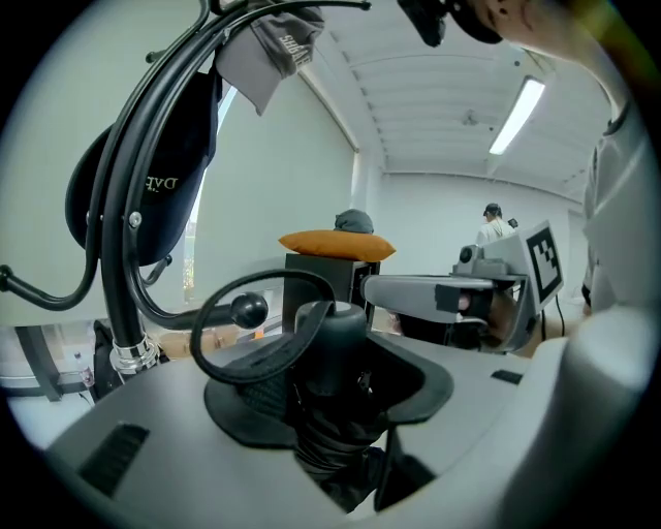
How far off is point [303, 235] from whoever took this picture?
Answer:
2.4 feet
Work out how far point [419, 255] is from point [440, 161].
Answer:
5.9 feet
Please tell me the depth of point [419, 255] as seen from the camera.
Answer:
8.2 feet
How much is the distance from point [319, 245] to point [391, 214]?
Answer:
8.1 feet
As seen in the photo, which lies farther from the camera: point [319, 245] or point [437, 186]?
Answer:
Point [437, 186]
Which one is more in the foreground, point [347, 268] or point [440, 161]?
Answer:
Point [347, 268]
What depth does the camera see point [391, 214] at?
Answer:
8.8 feet
